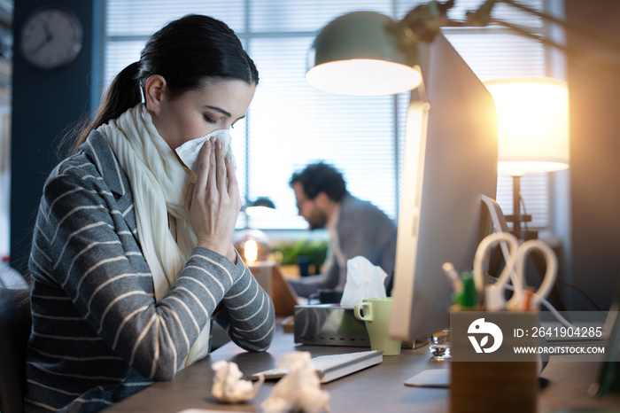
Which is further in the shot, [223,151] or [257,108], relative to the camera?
[257,108]

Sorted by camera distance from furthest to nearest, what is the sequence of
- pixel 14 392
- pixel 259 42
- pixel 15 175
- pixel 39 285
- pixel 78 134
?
pixel 259 42
pixel 15 175
pixel 78 134
pixel 39 285
pixel 14 392

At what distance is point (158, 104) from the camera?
1.16m

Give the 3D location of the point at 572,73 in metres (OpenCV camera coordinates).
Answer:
(1.73, -0.88, 3.55)

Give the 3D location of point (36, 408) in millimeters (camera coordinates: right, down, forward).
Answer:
(-480, 354, 946)

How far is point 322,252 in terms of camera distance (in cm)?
423

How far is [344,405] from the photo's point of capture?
2.15ft

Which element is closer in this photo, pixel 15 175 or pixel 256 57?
pixel 15 175

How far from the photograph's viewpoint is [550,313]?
1450mm

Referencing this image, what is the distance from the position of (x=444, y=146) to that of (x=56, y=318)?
2.48ft

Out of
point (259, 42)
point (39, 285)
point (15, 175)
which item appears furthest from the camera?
point (259, 42)

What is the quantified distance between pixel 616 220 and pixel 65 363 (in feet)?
11.2

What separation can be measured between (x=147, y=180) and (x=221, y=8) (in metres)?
3.62

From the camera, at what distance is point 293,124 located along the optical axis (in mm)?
4262

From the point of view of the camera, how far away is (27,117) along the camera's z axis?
3723 millimetres

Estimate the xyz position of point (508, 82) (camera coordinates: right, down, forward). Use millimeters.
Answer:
(517, -321, 1401)

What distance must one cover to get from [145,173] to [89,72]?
303 cm

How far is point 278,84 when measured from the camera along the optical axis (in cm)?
431

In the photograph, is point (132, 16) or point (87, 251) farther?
point (132, 16)

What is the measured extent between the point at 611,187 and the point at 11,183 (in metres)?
3.96

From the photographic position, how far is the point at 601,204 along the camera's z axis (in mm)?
3451

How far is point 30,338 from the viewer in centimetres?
101

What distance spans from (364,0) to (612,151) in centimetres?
216
